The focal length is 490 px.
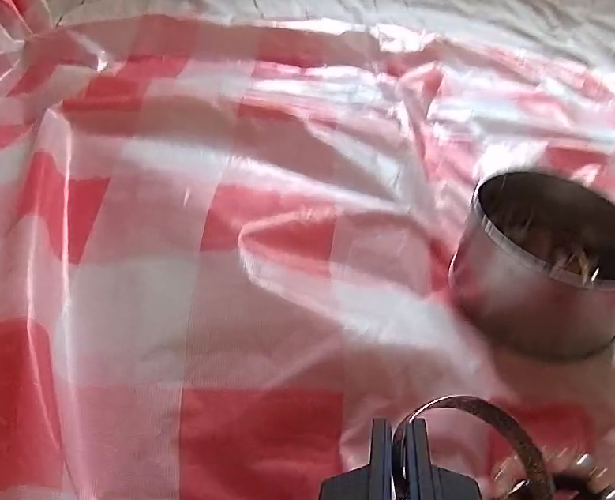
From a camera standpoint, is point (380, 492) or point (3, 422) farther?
point (3, 422)

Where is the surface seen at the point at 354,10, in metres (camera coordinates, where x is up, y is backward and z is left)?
(0.302, -0.559, -0.047)

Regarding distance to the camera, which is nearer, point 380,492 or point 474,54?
point 380,492

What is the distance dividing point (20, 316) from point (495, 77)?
43.3cm

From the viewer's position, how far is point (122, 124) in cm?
25.7

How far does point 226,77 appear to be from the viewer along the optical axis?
1.176ft

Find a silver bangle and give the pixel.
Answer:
[504, 426]

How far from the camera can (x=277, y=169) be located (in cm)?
24.8

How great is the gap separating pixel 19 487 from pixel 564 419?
0.201 meters

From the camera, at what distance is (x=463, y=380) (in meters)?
0.173

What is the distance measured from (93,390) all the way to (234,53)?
12.70 inches

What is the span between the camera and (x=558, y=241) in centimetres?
24.8

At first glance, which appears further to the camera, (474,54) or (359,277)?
(474,54)

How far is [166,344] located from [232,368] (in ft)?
0.085

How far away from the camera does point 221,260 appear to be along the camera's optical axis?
18.9cm

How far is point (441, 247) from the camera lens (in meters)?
0.251

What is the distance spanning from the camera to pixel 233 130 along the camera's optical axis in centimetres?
26.2

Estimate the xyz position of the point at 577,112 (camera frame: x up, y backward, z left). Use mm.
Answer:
(138, -396, -247)
